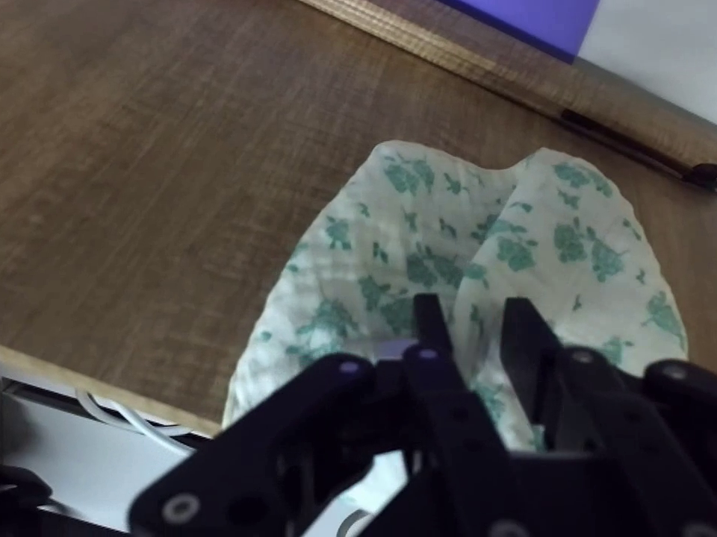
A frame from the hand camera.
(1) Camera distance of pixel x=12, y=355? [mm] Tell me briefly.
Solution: Looks like 149 mm.
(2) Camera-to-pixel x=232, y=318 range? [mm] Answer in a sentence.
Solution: I'd say 173 mm.
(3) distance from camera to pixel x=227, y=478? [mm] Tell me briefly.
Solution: Roughly 87 mm.
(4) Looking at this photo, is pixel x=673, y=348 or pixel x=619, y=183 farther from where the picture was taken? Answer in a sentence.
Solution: That's pixel x=619, y=183.
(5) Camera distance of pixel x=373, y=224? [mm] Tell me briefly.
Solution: About 189 mm from the camera.
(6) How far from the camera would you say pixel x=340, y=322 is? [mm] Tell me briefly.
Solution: Looks like 169 mm.
